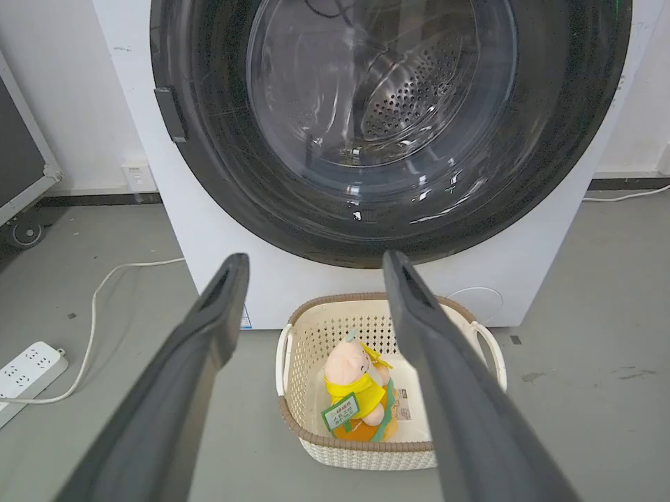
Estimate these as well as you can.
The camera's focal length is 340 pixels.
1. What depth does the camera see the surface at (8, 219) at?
around 0.865 m
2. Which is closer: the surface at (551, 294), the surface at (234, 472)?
the surface at (234, 472)
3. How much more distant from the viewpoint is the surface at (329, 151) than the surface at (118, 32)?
around 0.134 m
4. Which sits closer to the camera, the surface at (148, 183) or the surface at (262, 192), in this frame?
the surface at (262, 192)
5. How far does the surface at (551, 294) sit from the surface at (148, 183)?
around 1.182 m
